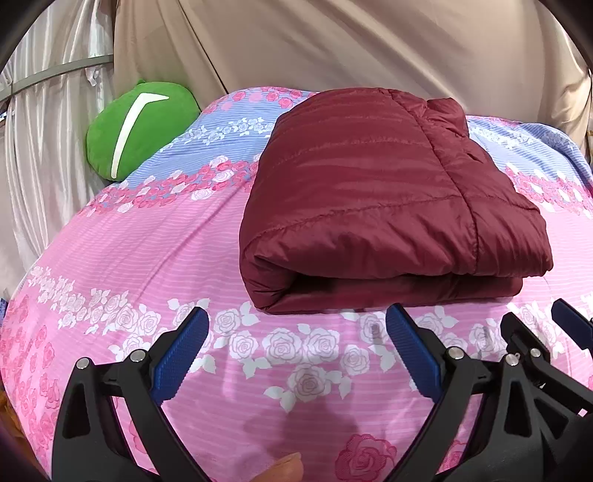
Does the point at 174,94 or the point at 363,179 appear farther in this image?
the point at 174,94

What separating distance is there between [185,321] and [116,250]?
250 millimetres

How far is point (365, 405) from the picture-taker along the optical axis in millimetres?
103

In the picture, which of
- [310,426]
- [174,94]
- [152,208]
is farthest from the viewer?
[174,94]

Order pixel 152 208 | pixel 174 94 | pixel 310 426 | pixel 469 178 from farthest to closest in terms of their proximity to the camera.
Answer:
1. pixel 174 94
2. pixel 152 208
3. pixel 469 178
4. pixel 310 426

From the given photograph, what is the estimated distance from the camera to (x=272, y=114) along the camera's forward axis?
49.2 cm

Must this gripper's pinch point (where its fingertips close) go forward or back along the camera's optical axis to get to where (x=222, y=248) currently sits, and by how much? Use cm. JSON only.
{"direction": "forward", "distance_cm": 9.0}

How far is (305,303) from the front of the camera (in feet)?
0.492

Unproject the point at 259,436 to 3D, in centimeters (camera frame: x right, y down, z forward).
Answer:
(-2.1, 11.3, 9.5)

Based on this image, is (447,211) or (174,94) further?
(174,94)

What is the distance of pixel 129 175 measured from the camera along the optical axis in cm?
48.9

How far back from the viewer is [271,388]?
0.119m

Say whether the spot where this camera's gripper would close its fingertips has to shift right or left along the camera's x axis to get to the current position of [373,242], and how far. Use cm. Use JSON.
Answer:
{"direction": "right", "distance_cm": 3.9}

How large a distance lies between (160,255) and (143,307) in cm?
6.9

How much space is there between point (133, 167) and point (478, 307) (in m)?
0.728

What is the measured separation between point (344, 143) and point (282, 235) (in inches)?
3.61

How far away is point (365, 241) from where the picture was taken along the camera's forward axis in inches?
4.35

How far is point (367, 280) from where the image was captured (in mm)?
136

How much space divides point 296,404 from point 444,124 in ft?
1.001

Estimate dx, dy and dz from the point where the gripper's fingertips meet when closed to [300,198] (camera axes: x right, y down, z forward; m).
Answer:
(0.003, -0.060, 0.000)

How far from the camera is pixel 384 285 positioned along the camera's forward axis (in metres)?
0.135

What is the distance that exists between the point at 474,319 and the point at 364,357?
0.305 feet

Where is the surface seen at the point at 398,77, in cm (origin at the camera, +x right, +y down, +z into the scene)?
(25.5, -40.7, 41.6)

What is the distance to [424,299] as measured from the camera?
140 millimetres

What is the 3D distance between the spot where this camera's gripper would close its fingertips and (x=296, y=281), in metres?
0.022

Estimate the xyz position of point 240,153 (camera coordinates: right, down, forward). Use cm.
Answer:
(-10.5, -16.8, 40.6)

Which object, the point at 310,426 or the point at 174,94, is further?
the point at 174,94
